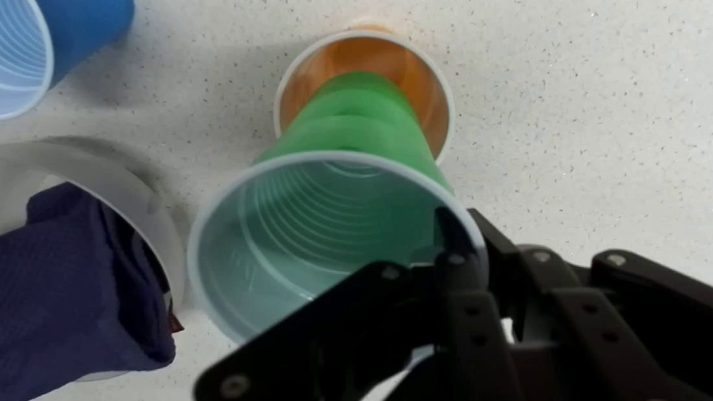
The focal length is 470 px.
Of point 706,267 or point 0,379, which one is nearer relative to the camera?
point 0,379

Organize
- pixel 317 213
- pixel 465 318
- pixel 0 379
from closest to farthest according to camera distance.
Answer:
pixel 465 318
pixel 317 213
pixel 0 379

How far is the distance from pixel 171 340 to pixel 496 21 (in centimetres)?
32.7

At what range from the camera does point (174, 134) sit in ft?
1.257

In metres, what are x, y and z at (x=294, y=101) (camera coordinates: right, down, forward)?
(-0.043, -0.069, 0.329)

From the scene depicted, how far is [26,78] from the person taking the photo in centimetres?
27.9

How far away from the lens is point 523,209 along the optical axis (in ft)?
1.290

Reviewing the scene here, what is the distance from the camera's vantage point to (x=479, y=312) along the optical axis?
9.6cm

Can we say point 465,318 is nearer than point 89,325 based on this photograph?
Yes

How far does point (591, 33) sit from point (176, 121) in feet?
1.032

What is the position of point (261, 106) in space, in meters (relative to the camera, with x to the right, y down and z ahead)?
(-0.073, -0.072, 0.366)

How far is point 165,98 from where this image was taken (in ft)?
1.212

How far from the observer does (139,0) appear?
1.101ft

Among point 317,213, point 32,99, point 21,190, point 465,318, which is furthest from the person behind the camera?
point 21,190

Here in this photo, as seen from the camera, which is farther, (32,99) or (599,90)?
(599,90)

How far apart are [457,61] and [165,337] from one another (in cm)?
29.2

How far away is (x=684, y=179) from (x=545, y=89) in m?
0.142

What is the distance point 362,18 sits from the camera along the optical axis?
0.330 meters

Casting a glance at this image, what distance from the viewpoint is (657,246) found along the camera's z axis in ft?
1.316

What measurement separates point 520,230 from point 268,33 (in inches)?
10.16

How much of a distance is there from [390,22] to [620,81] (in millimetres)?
173

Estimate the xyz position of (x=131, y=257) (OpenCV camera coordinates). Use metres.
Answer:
(-0.170, 0.043, 0.368)

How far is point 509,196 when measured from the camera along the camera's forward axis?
38.8 cm
